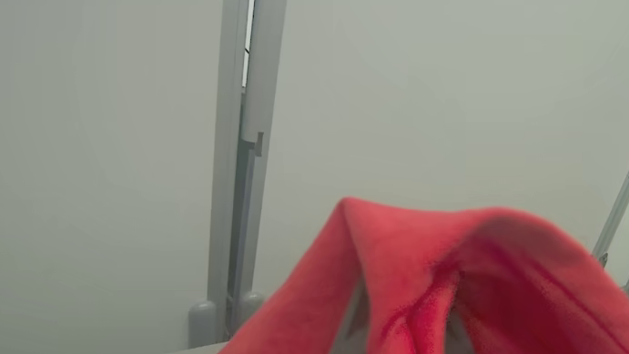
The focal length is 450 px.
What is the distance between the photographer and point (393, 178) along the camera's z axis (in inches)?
29.94

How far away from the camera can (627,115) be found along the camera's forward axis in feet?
3.135

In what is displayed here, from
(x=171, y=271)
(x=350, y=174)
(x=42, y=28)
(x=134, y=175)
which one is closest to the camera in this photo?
(x=42, y=28)

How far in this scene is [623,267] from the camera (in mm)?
1067

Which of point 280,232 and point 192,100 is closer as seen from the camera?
point 192,100

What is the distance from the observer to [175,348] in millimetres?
704

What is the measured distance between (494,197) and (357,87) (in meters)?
0.390

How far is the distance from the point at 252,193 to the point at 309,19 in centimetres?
24.9

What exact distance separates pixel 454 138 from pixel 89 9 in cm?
54.4

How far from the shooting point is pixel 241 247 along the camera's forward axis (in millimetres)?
705

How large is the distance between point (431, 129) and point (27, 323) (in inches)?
24.72

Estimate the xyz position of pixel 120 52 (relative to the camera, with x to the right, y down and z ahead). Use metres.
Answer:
(-0.205, -0.133, 0.554)

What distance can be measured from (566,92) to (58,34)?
82.5 centimetres

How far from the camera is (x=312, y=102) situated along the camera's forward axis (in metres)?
0.663

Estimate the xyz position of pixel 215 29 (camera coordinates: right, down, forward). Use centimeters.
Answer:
(-11.2, -17.1, 58.4)

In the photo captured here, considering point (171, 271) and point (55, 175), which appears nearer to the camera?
point (55, 175)

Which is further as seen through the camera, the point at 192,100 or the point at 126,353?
the point at 126,353

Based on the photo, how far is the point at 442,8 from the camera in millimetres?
687

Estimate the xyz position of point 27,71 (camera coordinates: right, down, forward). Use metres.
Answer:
(-0.285, -0.104, 0.526)

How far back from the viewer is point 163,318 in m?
0.680

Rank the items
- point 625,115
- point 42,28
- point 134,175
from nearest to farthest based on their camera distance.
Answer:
1. point 42,28
2. point 134,175
3. point 625,115

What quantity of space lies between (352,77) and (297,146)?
0.418 feet

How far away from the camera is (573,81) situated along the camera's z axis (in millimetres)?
846
